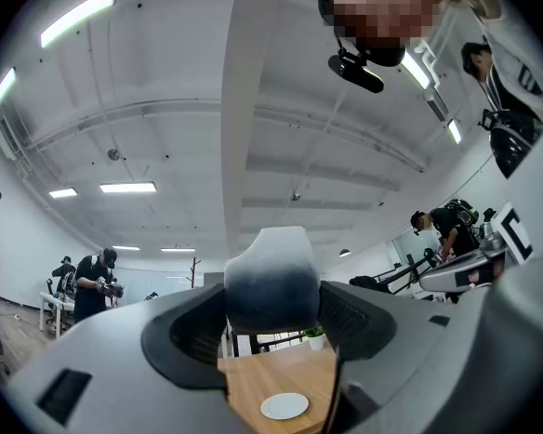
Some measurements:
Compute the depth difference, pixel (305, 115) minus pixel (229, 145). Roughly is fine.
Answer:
about 1.0 m
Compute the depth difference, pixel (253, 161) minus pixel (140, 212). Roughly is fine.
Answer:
about -0.6 m
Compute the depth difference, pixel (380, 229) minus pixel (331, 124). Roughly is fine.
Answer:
about 3.8 m
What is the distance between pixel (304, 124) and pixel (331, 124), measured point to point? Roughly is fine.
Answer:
about 0.5 m
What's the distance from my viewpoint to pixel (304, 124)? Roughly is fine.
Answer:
about 2.1 m
